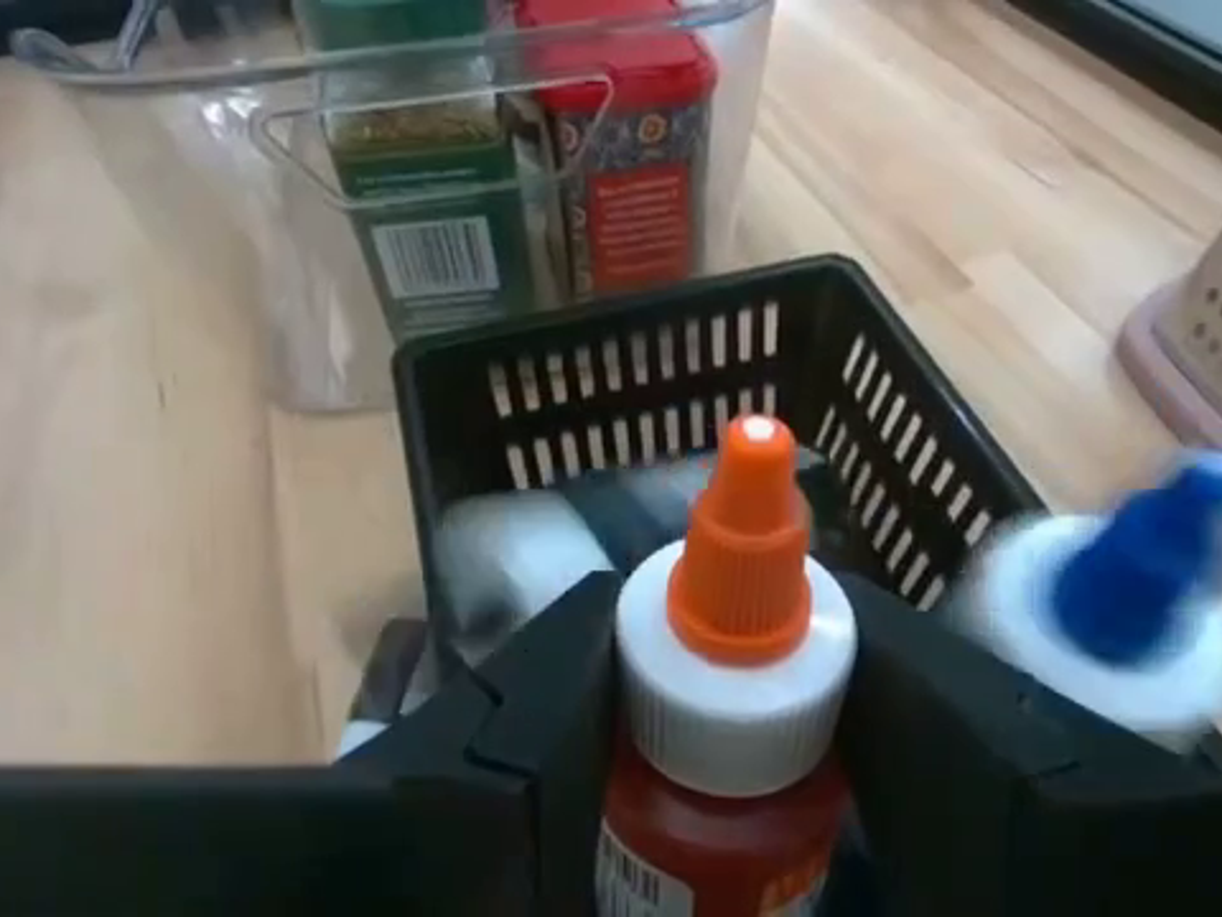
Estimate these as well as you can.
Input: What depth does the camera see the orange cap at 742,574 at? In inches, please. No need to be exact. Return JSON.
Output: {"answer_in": 3}
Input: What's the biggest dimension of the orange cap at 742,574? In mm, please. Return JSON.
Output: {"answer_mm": 25}
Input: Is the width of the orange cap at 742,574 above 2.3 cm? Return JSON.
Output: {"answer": false}
